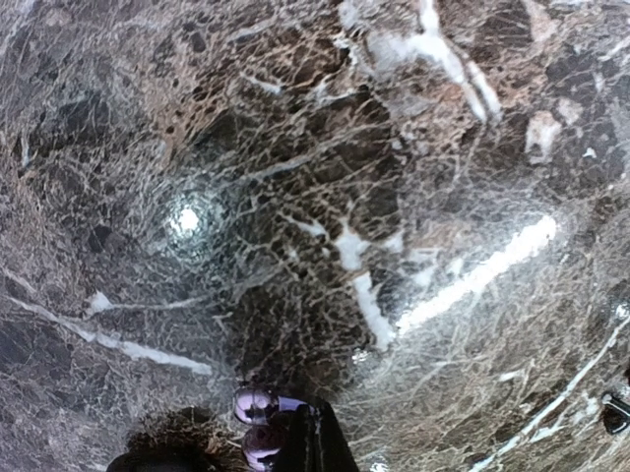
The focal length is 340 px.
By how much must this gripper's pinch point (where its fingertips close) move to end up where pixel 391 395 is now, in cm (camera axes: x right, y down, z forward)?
(2.5, -0.2, 0.8)

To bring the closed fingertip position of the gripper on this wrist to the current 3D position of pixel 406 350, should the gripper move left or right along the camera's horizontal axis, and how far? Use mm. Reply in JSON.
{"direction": "right", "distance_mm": 28}

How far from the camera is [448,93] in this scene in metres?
0.077

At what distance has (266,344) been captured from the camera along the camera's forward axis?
0.311ft

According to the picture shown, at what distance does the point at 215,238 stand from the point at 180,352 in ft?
0.130

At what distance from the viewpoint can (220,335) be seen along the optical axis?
0.094 m

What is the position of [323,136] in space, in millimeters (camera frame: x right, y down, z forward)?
(4, -25, 80)

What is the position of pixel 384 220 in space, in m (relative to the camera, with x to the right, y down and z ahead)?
(0.020, -0.004, 0.086)

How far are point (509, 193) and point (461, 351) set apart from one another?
2.02 inches

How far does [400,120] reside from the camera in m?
0.079

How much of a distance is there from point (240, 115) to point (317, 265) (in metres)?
0.043

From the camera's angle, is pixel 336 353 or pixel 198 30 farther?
pixel 336 353

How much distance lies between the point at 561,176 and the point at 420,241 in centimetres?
5.2

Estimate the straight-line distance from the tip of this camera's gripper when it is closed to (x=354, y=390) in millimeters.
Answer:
15

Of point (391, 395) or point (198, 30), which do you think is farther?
point (391, 395)

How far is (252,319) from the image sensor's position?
93 millimetres

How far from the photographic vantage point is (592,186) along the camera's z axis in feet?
0.271

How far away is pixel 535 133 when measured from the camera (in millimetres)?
79

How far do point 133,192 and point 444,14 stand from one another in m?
0.097

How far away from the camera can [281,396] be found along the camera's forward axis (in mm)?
99

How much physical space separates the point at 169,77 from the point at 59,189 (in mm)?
48

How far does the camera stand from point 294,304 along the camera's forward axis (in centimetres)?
9.2

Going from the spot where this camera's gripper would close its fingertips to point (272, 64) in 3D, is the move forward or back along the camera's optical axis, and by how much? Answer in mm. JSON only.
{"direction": "back", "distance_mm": 17}

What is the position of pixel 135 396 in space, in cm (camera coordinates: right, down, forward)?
(-6.2, 5.7, 10.1)
